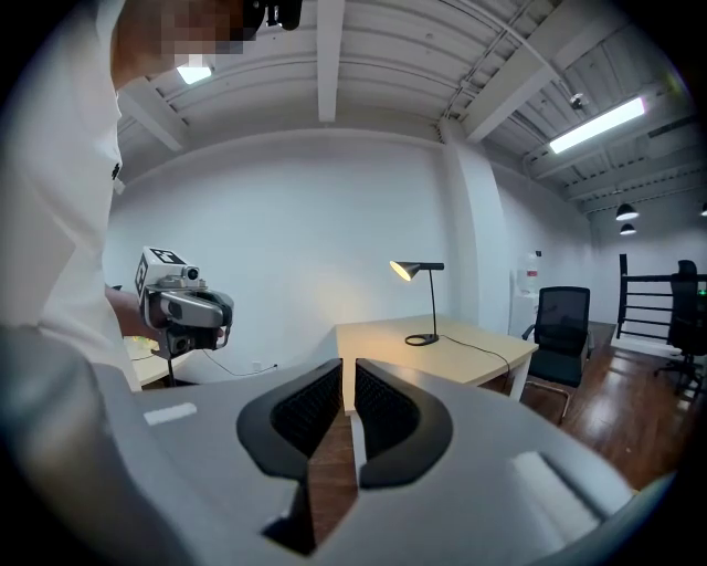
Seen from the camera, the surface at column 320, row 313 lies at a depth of 127.2 centimeters.
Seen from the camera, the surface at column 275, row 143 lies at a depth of 120.8 centimeters.
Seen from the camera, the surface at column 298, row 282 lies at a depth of 125.2 centimeters.
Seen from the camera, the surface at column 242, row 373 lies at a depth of 119.8 centimeters.
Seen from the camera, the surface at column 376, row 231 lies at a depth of 131.4 centimeters.
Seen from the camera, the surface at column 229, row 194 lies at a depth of 117.2 centimeters.
